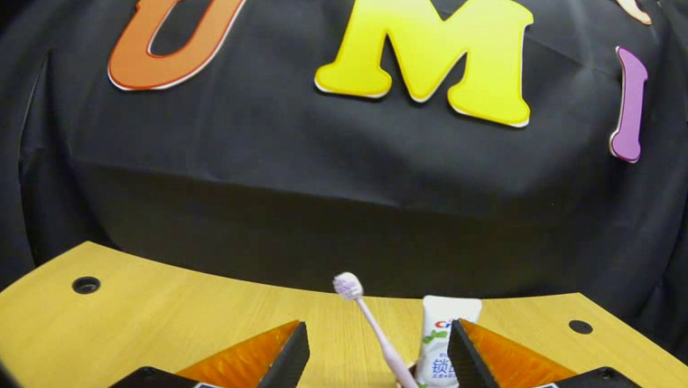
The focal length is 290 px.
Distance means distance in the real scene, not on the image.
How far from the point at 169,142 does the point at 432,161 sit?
41.5 cm

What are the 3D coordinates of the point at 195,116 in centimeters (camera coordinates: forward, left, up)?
(39.6, 23.5, 13.8)

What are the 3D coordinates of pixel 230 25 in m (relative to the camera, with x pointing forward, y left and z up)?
(0.379, 0.201, 0.317)

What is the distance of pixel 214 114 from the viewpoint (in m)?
0.397

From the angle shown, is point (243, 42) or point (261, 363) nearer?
point (261, 363)

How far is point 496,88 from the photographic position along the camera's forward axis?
0.385 m

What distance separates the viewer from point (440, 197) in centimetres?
41.9

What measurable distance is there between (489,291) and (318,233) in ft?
1.141

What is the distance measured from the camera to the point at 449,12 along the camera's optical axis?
36.6 cm

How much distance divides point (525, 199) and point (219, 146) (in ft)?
1.654

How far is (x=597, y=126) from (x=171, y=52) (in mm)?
796

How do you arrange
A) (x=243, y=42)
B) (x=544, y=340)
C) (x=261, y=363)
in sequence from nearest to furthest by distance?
1. (x=261, y=363)
2. (x=544, y=340)
3. (x=243, y=42)

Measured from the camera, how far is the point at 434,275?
1.498ft

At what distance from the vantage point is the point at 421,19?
370 millimetres

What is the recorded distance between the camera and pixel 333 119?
40.3cm

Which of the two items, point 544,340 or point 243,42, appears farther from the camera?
point 243,42

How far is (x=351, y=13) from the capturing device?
0.374m
